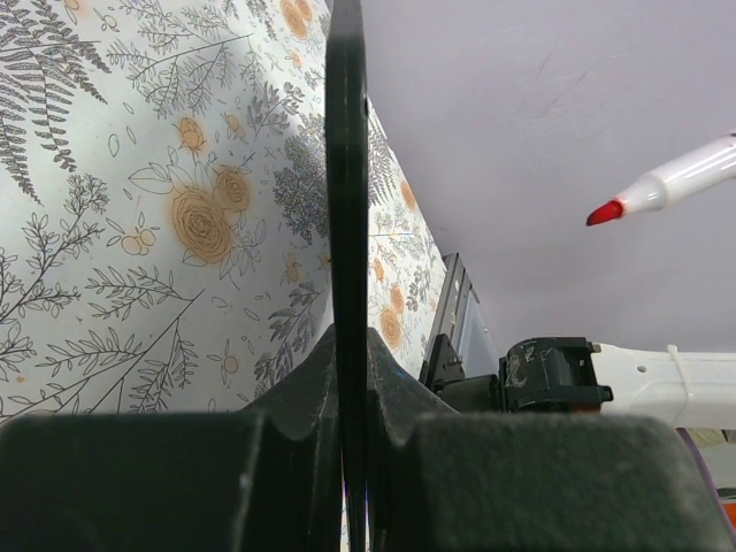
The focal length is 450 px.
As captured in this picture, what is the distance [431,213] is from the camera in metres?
0.651

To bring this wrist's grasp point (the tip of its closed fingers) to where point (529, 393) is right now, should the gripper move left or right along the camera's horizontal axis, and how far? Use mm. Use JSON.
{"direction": "right", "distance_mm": 142}

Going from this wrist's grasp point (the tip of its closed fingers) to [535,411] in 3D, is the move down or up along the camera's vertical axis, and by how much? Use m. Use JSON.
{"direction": "down", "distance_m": 0.089}

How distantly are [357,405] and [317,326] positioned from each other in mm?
231

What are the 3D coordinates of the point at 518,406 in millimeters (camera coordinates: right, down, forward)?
(132, 104, 372)

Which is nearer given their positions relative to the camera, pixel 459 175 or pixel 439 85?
pixel 439 85

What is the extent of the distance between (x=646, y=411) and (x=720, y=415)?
0.178 feet

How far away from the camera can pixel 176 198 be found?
23.5 centimetres

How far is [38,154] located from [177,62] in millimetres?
119

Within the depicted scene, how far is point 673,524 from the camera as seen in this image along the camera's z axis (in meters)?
0.029

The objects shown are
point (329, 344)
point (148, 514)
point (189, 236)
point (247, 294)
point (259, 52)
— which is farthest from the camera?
point (259, 52)

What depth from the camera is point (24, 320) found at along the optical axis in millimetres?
157

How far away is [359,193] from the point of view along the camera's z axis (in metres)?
0.062

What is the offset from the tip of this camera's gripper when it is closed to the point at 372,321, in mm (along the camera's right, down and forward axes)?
(13, 18, 241)

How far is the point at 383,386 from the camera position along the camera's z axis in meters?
0.092

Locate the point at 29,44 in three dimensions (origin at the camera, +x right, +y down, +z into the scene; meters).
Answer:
(-0.139, -0.099, 0.188)

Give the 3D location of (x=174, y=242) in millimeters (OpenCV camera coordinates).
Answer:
(-93, -19, 226)

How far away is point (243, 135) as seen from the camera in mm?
301

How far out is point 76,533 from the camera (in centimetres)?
2.8

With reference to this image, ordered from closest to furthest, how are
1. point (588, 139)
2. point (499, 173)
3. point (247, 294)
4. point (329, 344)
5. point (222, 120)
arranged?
point (329, 344) → point (247, 294) → point (222, 120) → point (588, 139) → point (499, 173)

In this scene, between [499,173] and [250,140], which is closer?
[250,140]

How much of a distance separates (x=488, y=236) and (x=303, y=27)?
0.372 metres

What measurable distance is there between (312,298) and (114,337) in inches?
5.93

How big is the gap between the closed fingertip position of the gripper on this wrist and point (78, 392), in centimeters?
10.7

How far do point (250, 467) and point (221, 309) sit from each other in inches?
8.50

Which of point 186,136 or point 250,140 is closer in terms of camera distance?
point 186,136

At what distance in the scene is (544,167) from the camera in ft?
1.898
